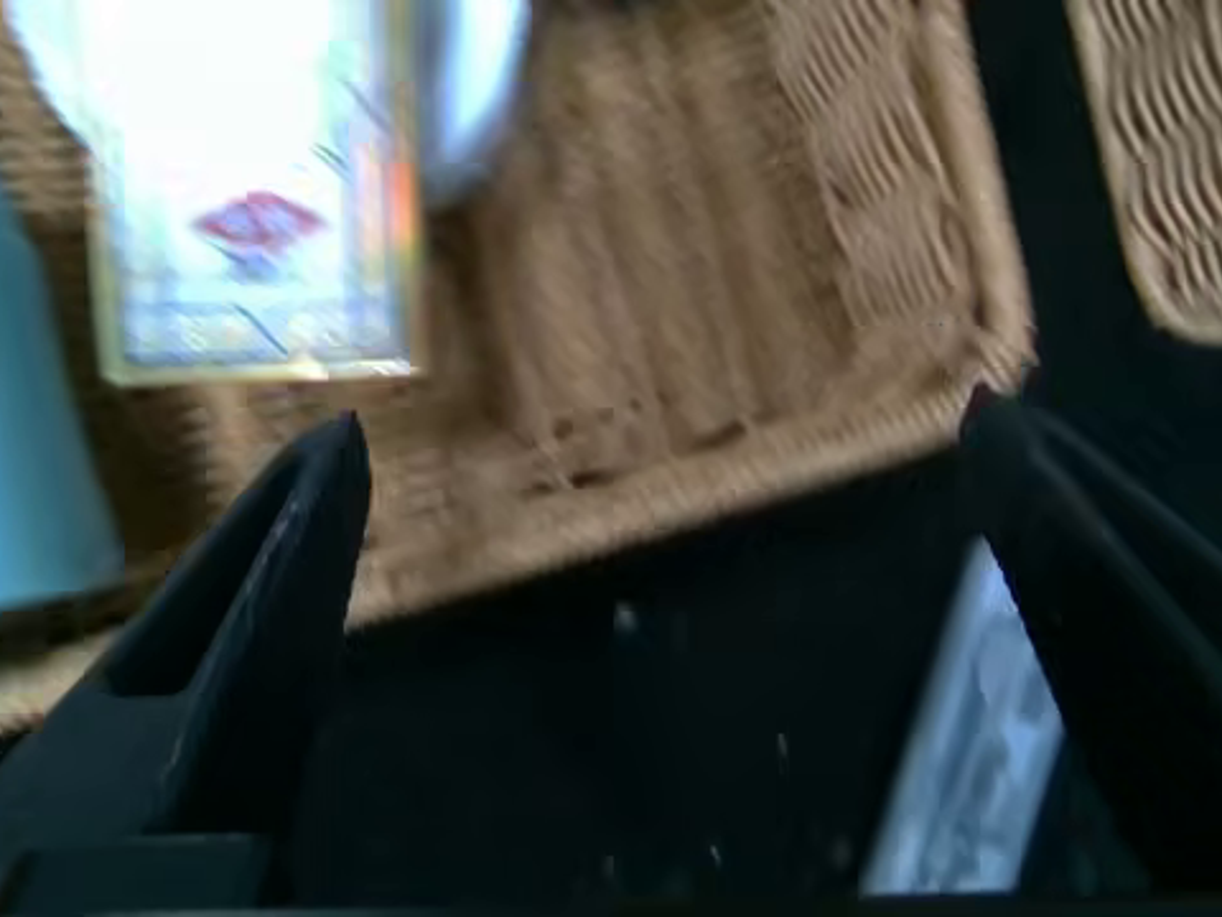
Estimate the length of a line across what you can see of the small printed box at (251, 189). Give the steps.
True size ≈ 6.0 cm
Opposite edges: (94, 193), (417, 185)
Size in pixels = sqrt((417 - 94)^2 + (193 - 185)^2) = 323 px
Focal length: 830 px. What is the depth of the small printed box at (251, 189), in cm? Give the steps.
Depth = focal length * true size / size in pixels = 830 * 6.0 / 323 = 15.4 cm
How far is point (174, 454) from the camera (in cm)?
20.3
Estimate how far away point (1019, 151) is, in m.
0.240
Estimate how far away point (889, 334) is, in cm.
20.3
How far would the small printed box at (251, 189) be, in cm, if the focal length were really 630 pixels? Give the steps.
Depth = focal length * true size / size in pixels = 630 * 6.0 / 323 = 11.7 cm
